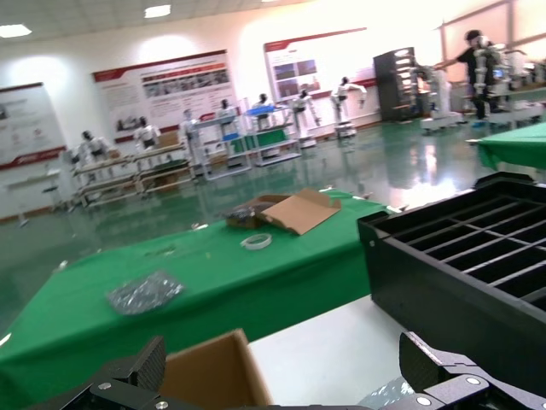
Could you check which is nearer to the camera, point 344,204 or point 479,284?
point 479,284
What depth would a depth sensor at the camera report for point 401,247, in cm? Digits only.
47.5
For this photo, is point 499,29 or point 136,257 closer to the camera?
point 136,257
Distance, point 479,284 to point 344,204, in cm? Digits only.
89.2
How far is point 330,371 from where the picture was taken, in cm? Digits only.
48.2
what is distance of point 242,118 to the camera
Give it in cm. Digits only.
687.2
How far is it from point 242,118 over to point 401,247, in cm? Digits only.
669.0
